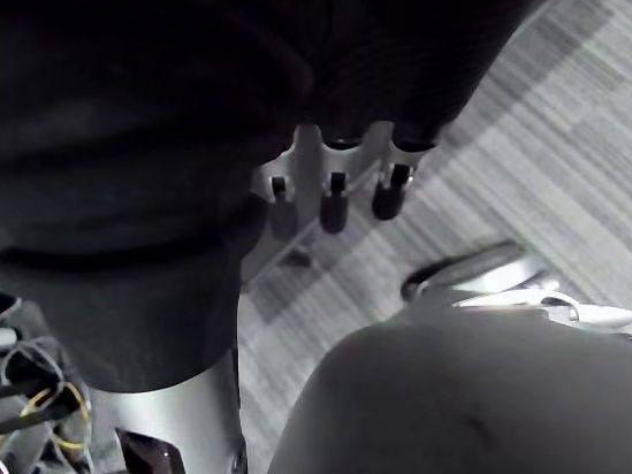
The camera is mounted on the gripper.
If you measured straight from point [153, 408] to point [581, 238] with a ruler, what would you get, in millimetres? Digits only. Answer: 627
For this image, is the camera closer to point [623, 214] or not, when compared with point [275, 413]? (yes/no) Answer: Yes.
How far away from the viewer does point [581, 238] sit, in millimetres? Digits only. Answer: 516
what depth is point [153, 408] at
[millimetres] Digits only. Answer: 68
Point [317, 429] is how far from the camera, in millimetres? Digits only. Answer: 102
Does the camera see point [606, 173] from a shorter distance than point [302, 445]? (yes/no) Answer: No.
